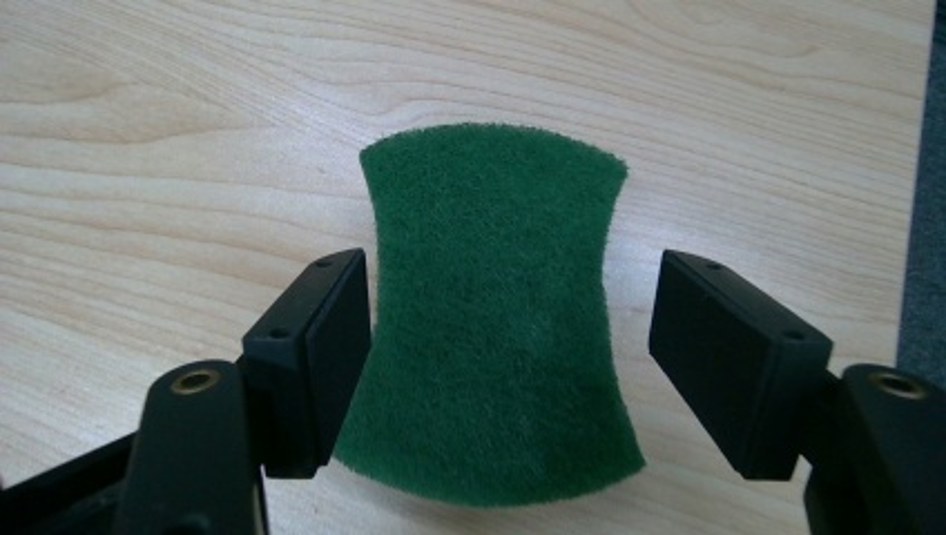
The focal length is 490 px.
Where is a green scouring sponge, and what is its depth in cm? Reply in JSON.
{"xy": [487, 424], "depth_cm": 13.3}
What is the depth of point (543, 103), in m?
0.173
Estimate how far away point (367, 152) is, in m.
0.159
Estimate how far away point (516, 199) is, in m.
0.148
